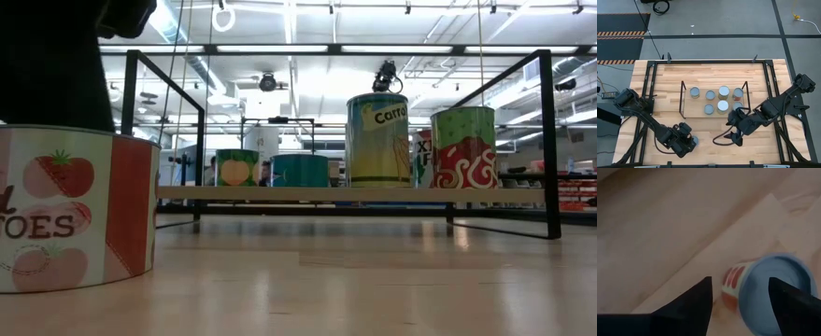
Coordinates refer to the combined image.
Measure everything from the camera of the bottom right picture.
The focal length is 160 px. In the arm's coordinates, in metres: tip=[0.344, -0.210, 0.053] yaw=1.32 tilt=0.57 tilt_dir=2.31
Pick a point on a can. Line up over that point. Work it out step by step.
Can: pixel (759, 291)
Going straight down, the gripper lands at: (741, 284)
Gap right in the picture ≈ 0.015 m
Gap up in the picture ≈ -0.005 m
Picture right, in the arm's axes = (cos(yaw), sin(yaw)) = (cos(1.32), sin(1.32)) = (0.248, 0.969)
Picture up, in the arm's axes = (-sin(yaw), cos(yaw)) = (-0.969, 0.248)
Move = gap right × picture right + gap up × picture up = 0.015 × (0.248, 0.969) + (-0.005) × (-0.969, 0.248) = (0.009, 0.013) m
Target = tip + move = (0.344, -0.210) + (0.009, 0.013) = (0.353, -0.197) m
Distance to move = √(0.009² + 0.013²) = 0.016 m
Lined up already (within 0.02 m)? 0.016 < 0.02, so yes
